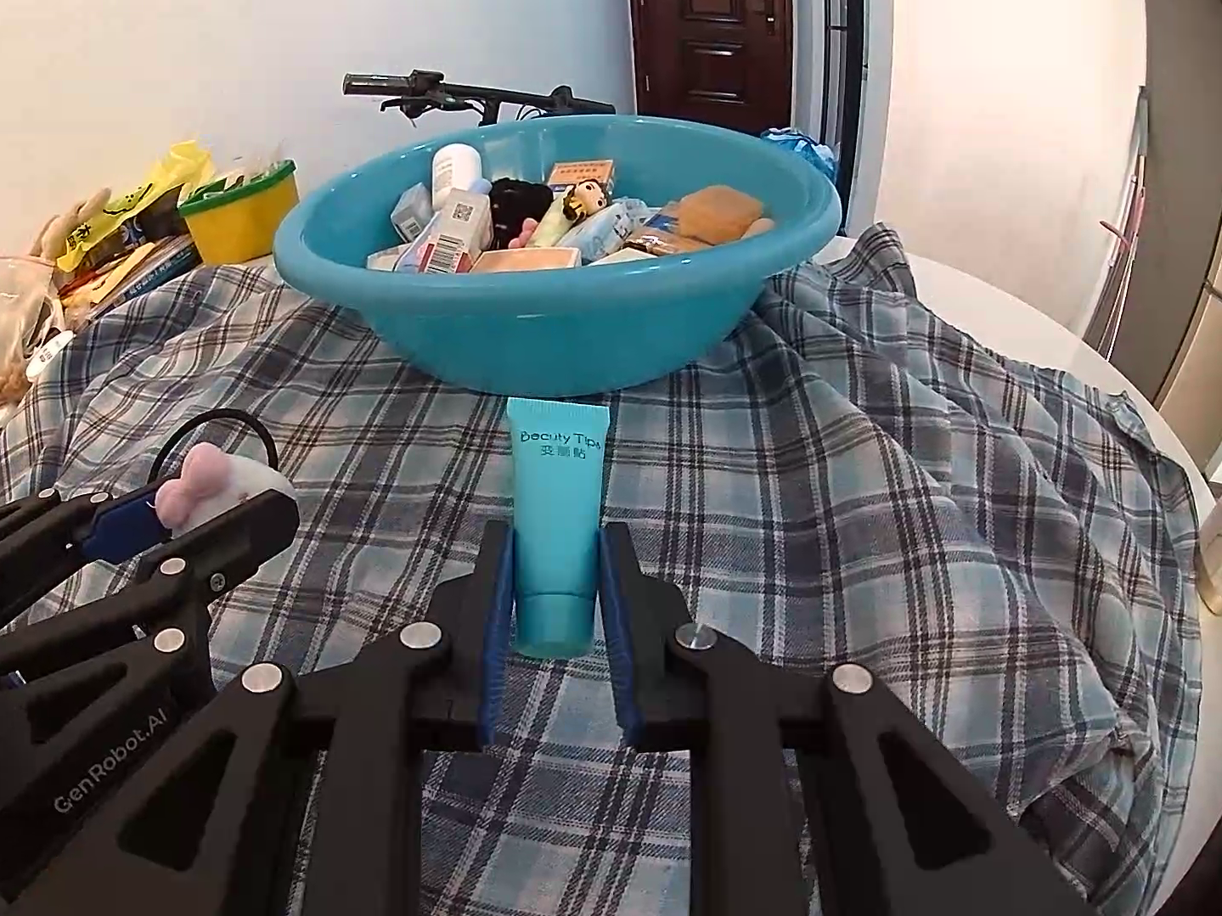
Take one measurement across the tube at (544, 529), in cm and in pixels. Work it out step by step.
Real span ≈ 2.0 cm
Edge pixels: (513, 527), (598, 533)
Span in the image = √((598 − 513)² + (533 − 527)²) = 85 px
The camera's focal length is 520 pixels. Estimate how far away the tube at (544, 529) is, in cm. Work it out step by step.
Depth = focal length × real span / span in the image = 520 × 2.0 / 85 = 12.2 cm
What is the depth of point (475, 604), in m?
0.089
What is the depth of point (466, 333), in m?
0.219
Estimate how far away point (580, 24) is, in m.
2.199
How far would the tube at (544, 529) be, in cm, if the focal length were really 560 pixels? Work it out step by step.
Depth = focal length × real span / span in the image = 560 × 2.0 / 85 = 13.2 cm
